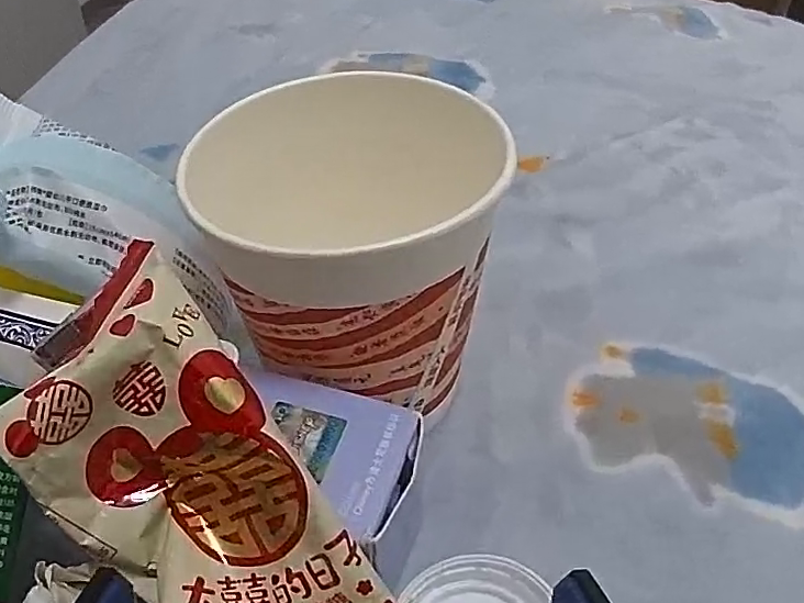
Moving the paper cup over to the snack wrapper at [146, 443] requires a horizontal shift in the frame to the left.
Sliding the snack wrapper over to the paper cup would move it in the image in this vertical direction: up.
